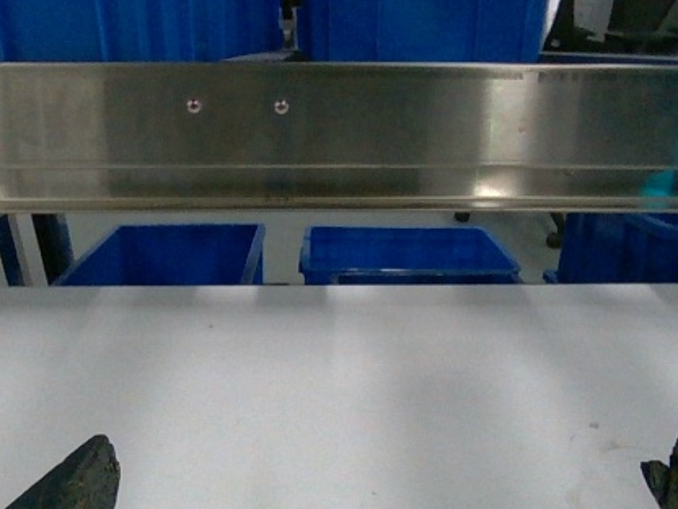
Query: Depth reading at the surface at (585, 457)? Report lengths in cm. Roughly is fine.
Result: ~37 cm.
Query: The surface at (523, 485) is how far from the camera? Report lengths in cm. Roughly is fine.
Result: ~35 cm.
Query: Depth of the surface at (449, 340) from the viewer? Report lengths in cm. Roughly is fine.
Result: ~47 cm.
